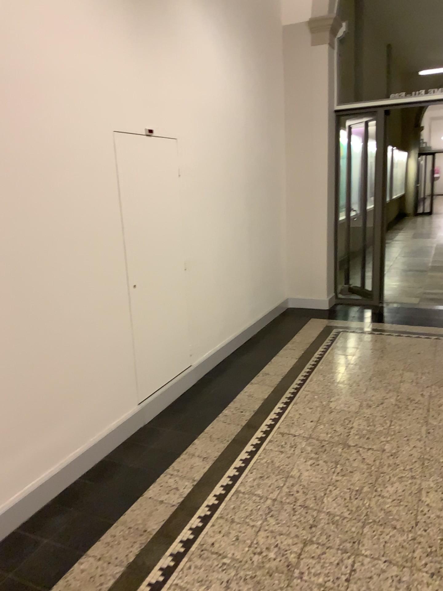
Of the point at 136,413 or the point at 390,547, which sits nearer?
the point at 390,547

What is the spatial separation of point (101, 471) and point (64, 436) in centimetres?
28

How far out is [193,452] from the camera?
106 inches

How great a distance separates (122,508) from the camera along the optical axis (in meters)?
2.23

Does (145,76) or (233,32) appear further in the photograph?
(233,32)

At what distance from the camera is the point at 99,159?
2.58 m

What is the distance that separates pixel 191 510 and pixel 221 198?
98.8 inches

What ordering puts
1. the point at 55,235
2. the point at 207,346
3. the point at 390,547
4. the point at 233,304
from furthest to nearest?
the point at 233,304 > the point at 207,346 > the point at 55,235 > the point at 390,547

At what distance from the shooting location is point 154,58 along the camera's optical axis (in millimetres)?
3006

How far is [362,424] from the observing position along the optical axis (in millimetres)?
2898

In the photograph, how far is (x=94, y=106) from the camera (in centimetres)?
252

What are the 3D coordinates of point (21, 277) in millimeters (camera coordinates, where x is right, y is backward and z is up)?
(-873, -2137, 52)

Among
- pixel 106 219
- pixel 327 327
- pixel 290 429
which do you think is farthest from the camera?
pixel 327 327

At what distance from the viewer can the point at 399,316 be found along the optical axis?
499 cm

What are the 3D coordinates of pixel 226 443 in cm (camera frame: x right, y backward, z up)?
(3, -278, -87)

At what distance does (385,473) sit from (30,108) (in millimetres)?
2377

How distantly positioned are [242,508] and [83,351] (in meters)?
1.10

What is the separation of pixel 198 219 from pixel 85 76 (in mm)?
1432

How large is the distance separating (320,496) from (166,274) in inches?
66.0

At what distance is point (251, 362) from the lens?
3.97 metres

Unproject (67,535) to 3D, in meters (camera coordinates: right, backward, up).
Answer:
(-0.65, -2.07, -1.04)

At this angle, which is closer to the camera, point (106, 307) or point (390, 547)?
point (390, 547)

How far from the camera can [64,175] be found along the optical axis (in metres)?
2.35
